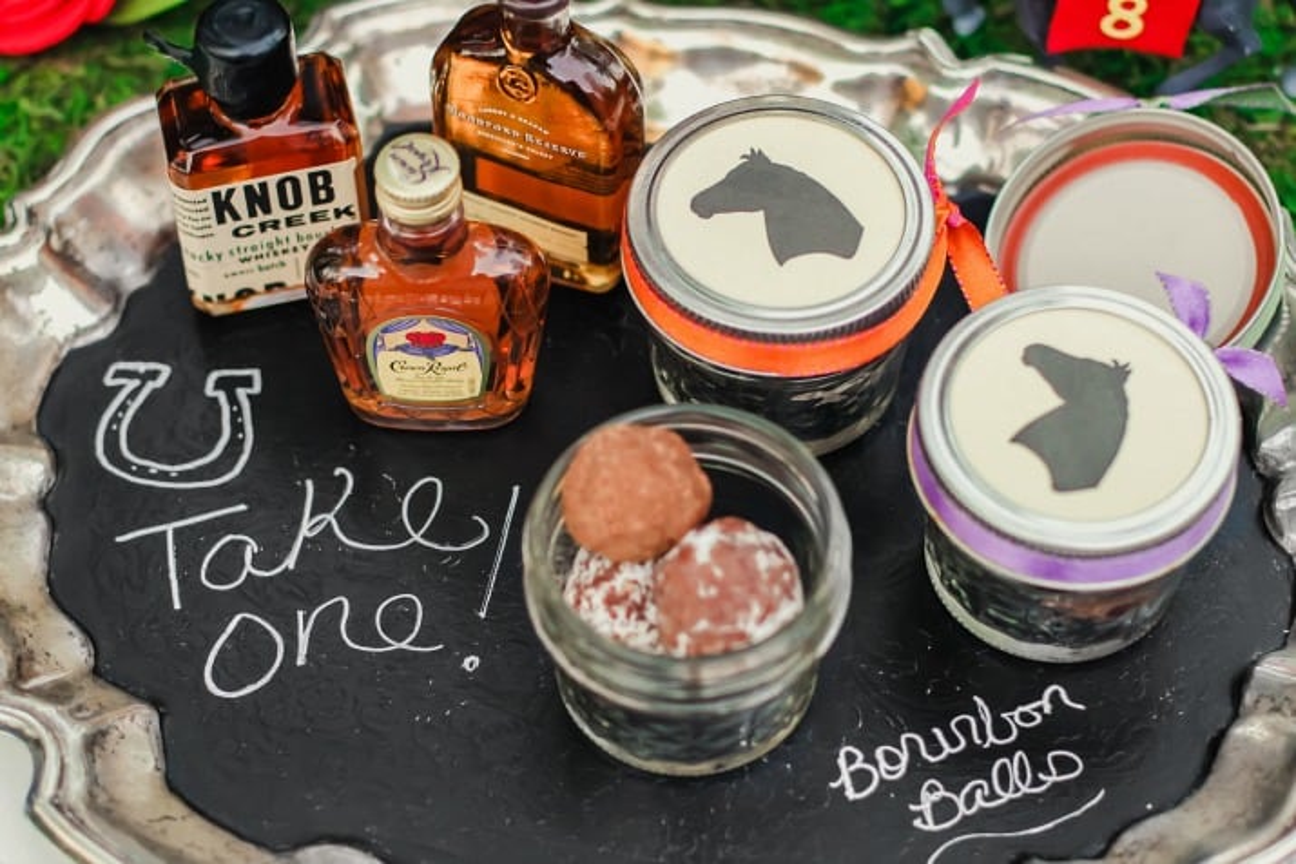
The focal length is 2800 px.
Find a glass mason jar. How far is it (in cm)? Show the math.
Pixel: (700, 685)
Opposite edges: (628, 761), (783, 432)
Span in pixels = sqrt((783 - 628)^2 + (761 - 432)^2) = 364 px
Real span ≈ 8.0 cm
Distance = focal length * real span / span in pixels = 2800 * 8.0 / 364 = 61.5 cm
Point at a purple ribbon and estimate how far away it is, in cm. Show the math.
Pixel: (1057, 562)
Opposite edges: (923, 504), (1191, 555)
Span in pixels = sqrt((1191 - 923)^2 + (555 - 504)^2) = 273 px
Real span ≈ 5.9 cm
Distance = focal length * real span / span in pixels = 2800 * 5.9 / 273 = 60.5 cm
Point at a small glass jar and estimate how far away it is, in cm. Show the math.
Pixel: (1068, 468)
Opposite edges: (1032, 656), (1104, 290)
Span in pixels = sqrt((1104 - 1032)^2 + (656 - 290)^2) = 373 px
Real span ≈ 8.3 cm
Distance = focal length * real span / span in pixels = 2800 * 8.3 / 373 = 62.3 cm
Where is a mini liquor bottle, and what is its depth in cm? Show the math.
Pixel: (430, 299)
Opposite edges: (394, 140), (459, 426)
Span in pixels = sqrt((459 - 394)^2 + (426 - 140)^2) = 293 px
Real span ≈ 6.9 cm
Distance = focal length * real span / span in pixels = 2800 * 6.9 / 293 = 65.9 cm
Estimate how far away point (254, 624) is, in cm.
65.4
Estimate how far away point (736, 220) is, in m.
0.646
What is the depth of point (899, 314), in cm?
63.8
